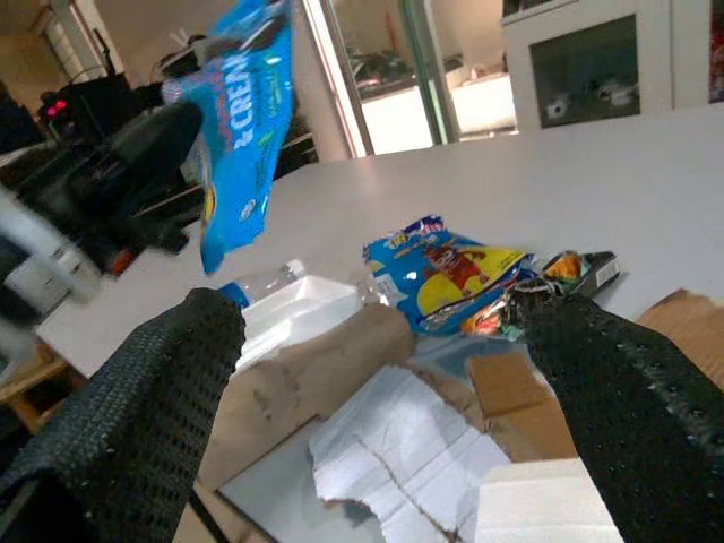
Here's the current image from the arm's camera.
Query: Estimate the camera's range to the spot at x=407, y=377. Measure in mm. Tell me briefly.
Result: The spot at x=407, y=377 lies at roughly 268mm from the camera.
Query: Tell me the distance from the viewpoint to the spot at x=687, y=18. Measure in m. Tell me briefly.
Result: Along the camera's viewing axis, the spot at x=687, y=18 is 0.854m out.
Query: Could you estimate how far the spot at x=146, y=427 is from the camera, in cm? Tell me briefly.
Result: The spot at x=146, y=427 sits 6.2cm from the camera.
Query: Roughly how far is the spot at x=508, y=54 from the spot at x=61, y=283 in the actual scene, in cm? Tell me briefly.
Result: The real-world distance between the spot at x=508, y=54 and the spot at x=61, y=283 is approximately 113.1cm.
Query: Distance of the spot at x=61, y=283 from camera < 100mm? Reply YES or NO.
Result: NO.
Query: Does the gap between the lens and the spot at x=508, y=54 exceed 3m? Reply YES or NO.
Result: NO.
